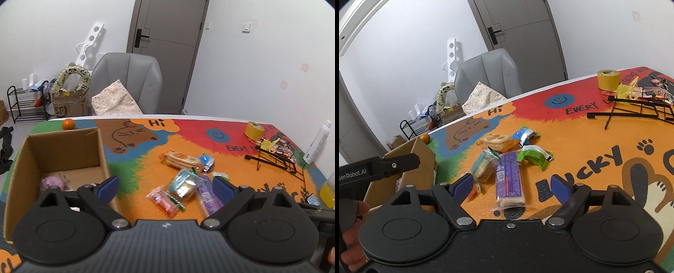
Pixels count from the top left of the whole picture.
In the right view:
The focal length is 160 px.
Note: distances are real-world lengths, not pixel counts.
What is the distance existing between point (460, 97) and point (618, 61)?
1107mm

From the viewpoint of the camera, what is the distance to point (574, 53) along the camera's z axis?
137.5 cm

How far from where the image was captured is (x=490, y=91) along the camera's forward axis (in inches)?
40.14

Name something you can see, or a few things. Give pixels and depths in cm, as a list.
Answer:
- purple wafer pack [509,178]: 25.4 cm
- green packet [534,156]: 27.6 cm

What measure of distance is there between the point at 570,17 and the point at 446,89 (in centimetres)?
145.4

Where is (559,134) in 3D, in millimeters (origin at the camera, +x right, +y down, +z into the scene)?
(109, -11, 338)

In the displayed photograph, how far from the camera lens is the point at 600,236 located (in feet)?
0.141

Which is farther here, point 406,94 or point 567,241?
point 406,94

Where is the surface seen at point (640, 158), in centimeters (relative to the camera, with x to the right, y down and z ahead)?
(23.4, 3.5, 21.0)

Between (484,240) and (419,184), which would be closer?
(484,240)

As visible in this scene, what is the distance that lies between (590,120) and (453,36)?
6.115ft

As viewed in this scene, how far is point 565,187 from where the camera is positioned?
0.338 feet

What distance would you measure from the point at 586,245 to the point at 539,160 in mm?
237

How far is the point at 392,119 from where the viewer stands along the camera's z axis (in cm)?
201.9

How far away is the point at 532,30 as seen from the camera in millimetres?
1534

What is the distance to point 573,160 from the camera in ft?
0.891

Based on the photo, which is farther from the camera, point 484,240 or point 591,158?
point 591,158

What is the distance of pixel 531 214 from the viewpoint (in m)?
0.219
